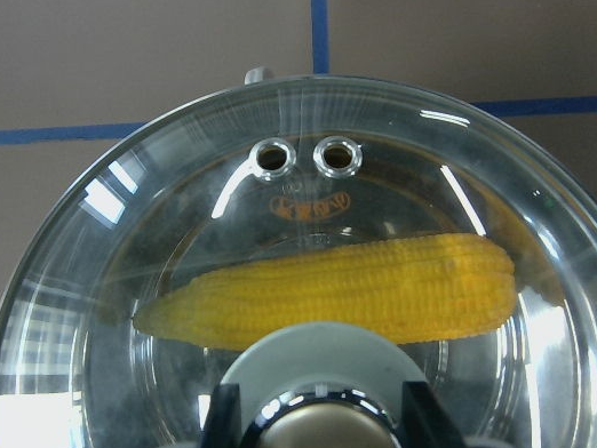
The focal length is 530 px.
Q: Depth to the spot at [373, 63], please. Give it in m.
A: 0.335 metres.
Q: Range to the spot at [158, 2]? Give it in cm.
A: 34.0 centimetres.
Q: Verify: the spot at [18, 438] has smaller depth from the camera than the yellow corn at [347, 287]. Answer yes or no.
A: Yes.
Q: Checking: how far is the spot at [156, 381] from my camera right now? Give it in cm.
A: 25.5 centimetres.
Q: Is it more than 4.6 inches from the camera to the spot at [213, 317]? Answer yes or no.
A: Yes.
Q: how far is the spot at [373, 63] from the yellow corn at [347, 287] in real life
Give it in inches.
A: 6.6 inches.
